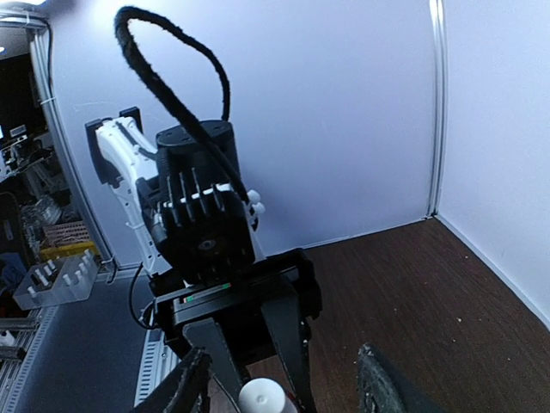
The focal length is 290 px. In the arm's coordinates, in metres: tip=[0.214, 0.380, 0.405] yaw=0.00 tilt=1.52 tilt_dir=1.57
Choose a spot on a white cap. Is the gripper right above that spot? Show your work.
White cap: at (262, 395)
Spot straight below the gripper: (294, 407)
Gap right in the picture ≈ -0.007 m
Gap up in the picture ≈ -0.016 m (measured in the arm's xy plane; from this camera angle, the point appears above the landing spot)
Picture right, in the arm's axes = (cos(yaw), sin(yaw)) = (cos(0.00), sin(0.00)) = (1.000, 0.000)
Picture up, in the arm's axes = (-sin(yaw), cos(yaw)) = (0.000, 1.000)
Move = gap right × picture right + gap up × picture up = -0.007 × (1.000, 0.000) + (-0.016) × (0.000, 1.000) = (-0.007, -0.016) m
Target = tip + move = (0.214, 0.380) + (-0.007, -0.016) = (0.207, 0.364) m
Length of the move = √((-0.007)² + (-0.016)²) = 0.017 m
Lined up (within 0.02 m)? 0.017 < 0.02, so yes
